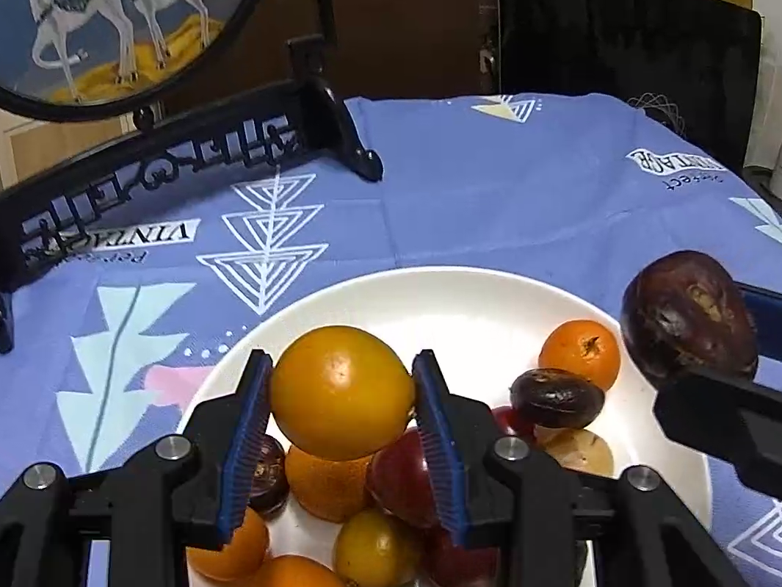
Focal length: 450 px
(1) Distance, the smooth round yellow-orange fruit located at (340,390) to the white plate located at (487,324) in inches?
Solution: The segment joining the smooth round yellow-orange fruit located at (340,390) and the white plate located at (487,324) has a length of 7.0 inches.
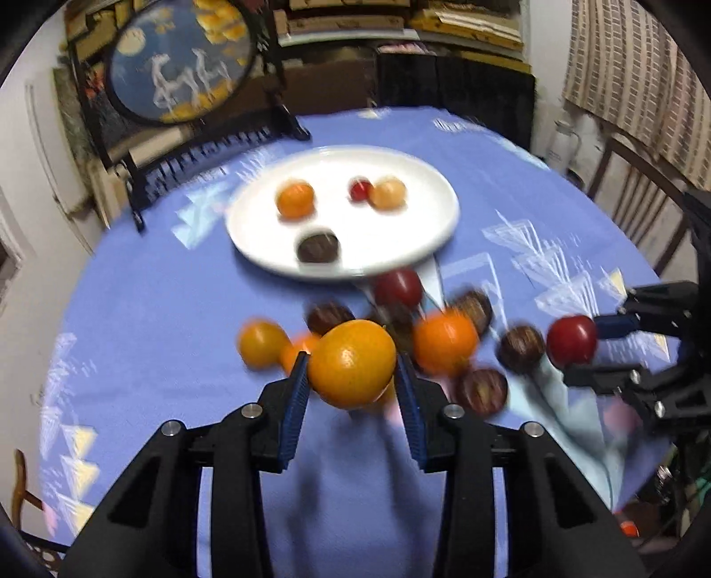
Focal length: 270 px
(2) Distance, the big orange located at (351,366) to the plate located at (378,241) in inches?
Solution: The segment joining the big orange located at (351,366) and the plate located at (378,241) has a length of 7.4 inches.
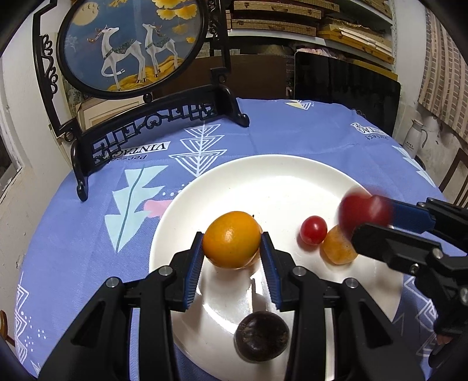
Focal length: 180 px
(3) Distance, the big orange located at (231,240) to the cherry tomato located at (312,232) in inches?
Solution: The segment joining the big orange located at (231,240) and the cherry tomato located at (312,232) has a length of 3.8 inches.
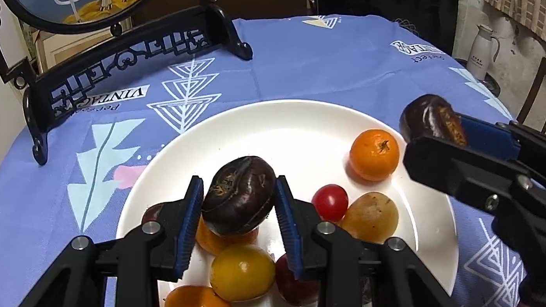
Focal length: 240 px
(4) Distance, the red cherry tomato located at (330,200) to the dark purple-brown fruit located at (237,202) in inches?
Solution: The segment joining the red cherry tomato located at (330,200) and the dark purple-brown fruit located at (237,202) has a length of 3.4 inches.
